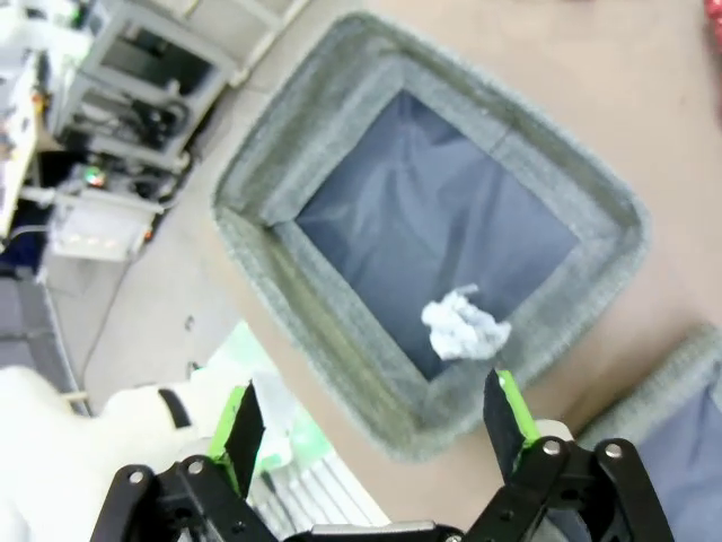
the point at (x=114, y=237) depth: 195.4 centimeters
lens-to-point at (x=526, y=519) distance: 7.1 centimeters
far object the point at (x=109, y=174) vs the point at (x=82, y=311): the point at (x=82, y=311)
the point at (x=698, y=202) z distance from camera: 22.5 centimeters
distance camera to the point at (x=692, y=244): 22.8 centimeters
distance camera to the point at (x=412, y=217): 33.5 centimeters
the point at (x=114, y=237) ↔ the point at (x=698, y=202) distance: 233.0 centimeters
